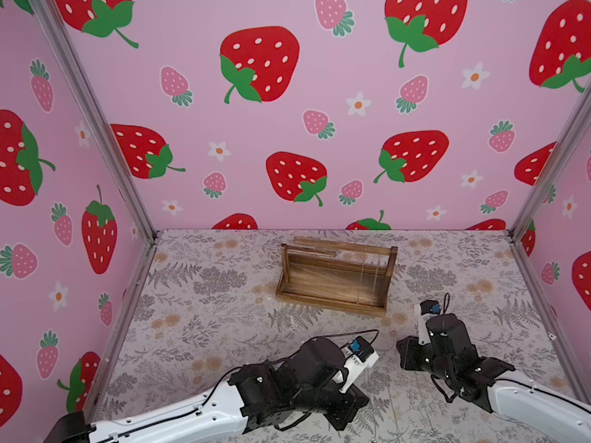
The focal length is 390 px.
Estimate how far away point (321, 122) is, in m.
0.994
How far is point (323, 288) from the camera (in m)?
1.101
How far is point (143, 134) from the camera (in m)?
1.023
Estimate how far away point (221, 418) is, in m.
0.492
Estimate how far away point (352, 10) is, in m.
0.809
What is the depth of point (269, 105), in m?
0.953
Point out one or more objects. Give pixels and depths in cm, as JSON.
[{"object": "wooden jewelry display stand", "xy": [316, 271], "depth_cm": 113.4}]
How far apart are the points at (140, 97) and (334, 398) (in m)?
0.828
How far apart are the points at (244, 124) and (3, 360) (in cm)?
72.0
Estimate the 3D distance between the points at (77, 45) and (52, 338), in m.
0.634
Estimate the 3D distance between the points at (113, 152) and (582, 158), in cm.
121.4
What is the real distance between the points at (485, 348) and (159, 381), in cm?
81.2
